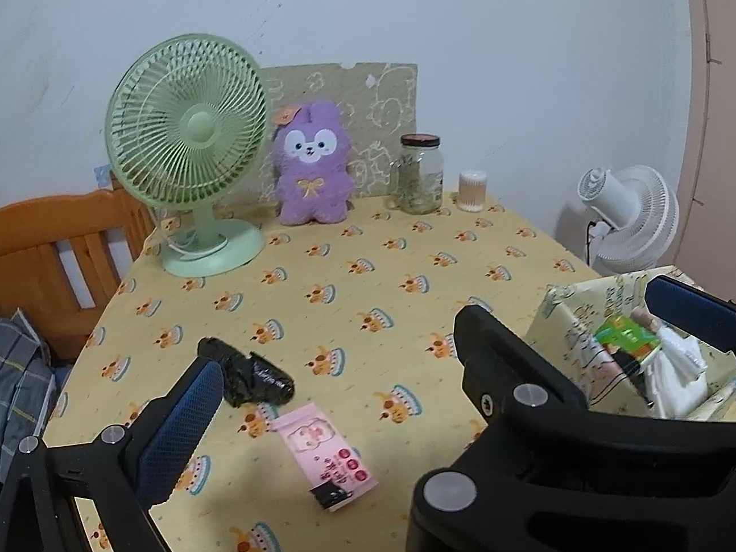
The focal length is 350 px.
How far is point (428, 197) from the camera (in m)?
0.631
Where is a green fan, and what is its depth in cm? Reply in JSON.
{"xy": [186, 118], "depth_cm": 32.8}
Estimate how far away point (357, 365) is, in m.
0.319
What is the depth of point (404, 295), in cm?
41.8
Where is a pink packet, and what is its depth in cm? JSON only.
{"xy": [338, 478], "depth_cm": 20.9}
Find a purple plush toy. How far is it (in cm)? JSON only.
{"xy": [315, 188], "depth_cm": 58.0}
